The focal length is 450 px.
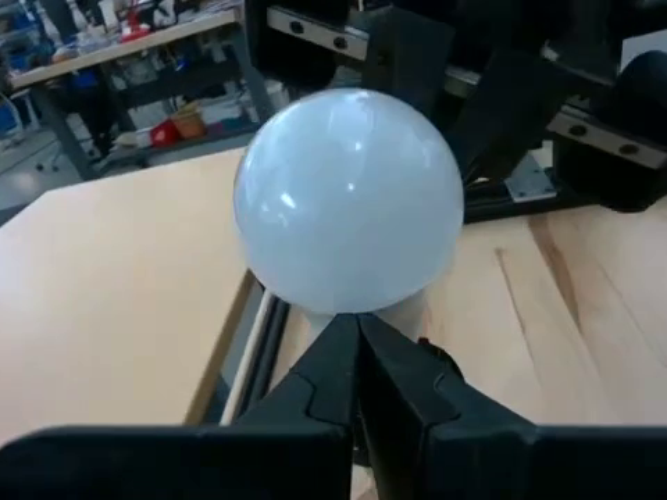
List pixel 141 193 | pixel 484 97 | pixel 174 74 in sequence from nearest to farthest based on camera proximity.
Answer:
1. pixel 484 97
2. pixel 141 193
3. pixel 174 74

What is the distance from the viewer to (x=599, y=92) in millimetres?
169

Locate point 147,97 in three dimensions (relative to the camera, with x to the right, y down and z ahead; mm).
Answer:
(-1144, -937, 2722)

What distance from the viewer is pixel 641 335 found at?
0.385 metres

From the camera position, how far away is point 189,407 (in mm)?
430

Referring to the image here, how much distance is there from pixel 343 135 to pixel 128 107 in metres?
3.079

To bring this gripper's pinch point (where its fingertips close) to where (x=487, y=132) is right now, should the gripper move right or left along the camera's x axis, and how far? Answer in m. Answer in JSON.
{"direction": "right", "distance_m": 0.047}

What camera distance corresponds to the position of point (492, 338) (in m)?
0.418

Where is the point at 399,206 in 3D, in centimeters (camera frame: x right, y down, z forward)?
(1.6, -1.1, 11.1)

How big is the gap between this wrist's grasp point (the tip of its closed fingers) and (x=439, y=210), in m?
0.037

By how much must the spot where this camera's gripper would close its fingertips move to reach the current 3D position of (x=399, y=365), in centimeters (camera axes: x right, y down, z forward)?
(0.5, -0.1, -3.4)

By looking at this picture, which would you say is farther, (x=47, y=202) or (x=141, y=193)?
(x=47, y=202)

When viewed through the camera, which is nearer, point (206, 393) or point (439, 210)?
point (439, 210)

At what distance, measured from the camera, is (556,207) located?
1.815 ft

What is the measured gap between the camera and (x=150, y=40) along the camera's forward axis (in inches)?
77.82

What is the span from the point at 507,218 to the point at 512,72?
437 millimetres

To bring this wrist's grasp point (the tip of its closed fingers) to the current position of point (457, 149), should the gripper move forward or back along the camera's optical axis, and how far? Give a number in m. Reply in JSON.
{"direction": "forward", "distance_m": 0.046}

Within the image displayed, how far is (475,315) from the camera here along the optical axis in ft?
1.463

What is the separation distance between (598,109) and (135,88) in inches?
118.06

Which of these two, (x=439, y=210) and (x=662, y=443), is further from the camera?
(x=439, y=210)

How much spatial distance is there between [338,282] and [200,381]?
393mm

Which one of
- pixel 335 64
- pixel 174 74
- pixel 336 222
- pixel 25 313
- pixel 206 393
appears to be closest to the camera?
pixel 336 222

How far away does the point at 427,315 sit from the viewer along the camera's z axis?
46.1 centimetres

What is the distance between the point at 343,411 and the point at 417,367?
19mm

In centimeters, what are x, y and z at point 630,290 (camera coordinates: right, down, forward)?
(27.5, 3.8, 42.6)

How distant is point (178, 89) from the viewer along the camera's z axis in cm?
264.3

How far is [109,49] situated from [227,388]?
2.097 metres
